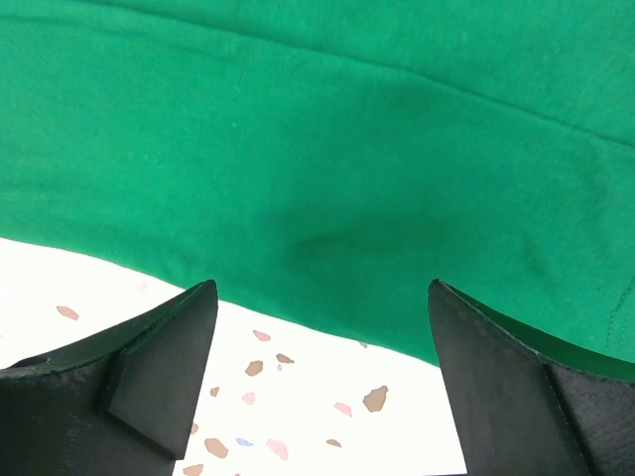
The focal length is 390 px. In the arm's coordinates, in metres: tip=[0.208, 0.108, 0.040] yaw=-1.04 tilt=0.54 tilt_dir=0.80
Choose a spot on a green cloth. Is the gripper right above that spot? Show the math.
Green cloth: at (324, 156)
Spot straight below the gripper: (333, 260)
Gap right in the image ≈ -0.003 m
Gap up in the image ≈ 0.047 m
Image right, in the arm's axes = (cos(yaw), sin(yaw)) = (cos(-1.04), sin(-1.04)) = (0.506, -0.862)
Image up, in the arm's axes = (-sin(yaw), cos(yaw)) = (0.862, 0.506)
Move = gap right · image right + gap up · image up = -0.003 · (0.506, -0.862) + 0.047 · (0.862, 0.506) = (0.039, 0.026) m
New position = tip + move = (0.208, 0.108) + (0.039, 0.026) = (0.247, 0.134) m
Length of the move = √(0.039² + 0.026²) = 0.047 m
Lined up (within 0.02 m)? 0.047 ≥ 0.02, so no
